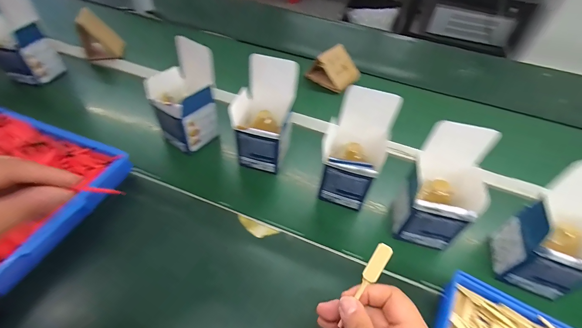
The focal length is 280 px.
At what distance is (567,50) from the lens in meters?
1.66

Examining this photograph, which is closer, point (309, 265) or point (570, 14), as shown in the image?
point (309, 265)

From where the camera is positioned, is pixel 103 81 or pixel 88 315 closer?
pixel 88 315

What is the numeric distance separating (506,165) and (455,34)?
1.23m

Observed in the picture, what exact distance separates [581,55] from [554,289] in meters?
2.01

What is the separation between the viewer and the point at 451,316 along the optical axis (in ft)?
1.13

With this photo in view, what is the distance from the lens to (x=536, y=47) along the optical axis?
1.72 m

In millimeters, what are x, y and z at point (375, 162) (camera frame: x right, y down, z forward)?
(138, -2, 453)

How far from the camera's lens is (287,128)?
54.1 centimetres

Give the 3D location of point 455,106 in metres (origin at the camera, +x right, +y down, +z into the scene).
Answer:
(0.505, -0.178, 0.856)

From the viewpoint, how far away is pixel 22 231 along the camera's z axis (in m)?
0.37

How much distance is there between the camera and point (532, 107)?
29.95 inches

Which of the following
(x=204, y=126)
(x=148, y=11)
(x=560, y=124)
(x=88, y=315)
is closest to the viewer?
(x=88, y=315)

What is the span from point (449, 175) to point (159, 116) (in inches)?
20.70

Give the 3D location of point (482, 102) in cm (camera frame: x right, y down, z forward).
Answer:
(56.3, -17.9, 81.5)

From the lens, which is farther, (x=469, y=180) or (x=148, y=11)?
(x=148, y=11)

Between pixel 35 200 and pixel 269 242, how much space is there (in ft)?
0.93

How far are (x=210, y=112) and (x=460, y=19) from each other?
1756 mm

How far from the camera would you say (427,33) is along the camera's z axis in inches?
75.96

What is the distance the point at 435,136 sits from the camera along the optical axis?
1.276 ft

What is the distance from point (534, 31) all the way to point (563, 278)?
196.7 centimetres

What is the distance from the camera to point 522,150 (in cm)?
80.2

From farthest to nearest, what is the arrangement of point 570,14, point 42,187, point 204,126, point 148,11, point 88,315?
point 570,14, point 148,11, point 204,126, point 88,315, point 42,187
